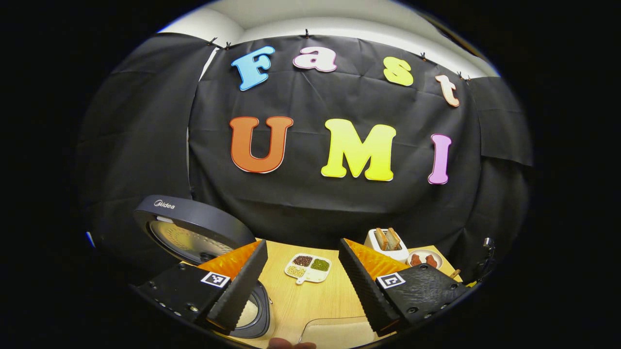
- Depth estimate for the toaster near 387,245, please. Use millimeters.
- It's roughly 407mm from the lens.
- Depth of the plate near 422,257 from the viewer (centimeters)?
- That's 46.0cm.
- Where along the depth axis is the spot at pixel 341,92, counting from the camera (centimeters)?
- Roughly 62.9cm.
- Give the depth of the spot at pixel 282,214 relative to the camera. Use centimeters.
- The spot at pixel 282,214 sits about 70.6cm away.
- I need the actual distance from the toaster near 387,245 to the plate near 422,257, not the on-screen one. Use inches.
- Estimated: 12.0in.
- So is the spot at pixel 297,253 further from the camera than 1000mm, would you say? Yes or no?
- No.
